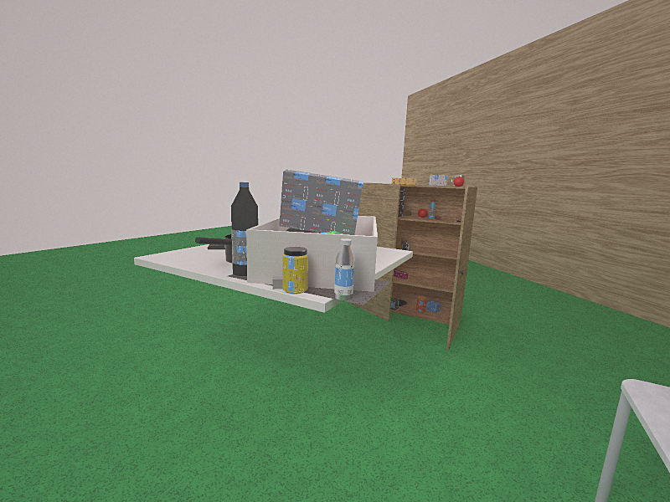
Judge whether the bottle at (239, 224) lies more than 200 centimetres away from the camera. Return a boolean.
false
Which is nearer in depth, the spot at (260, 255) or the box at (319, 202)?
the spot at (260, 255)
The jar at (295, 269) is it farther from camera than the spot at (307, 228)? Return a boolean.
false
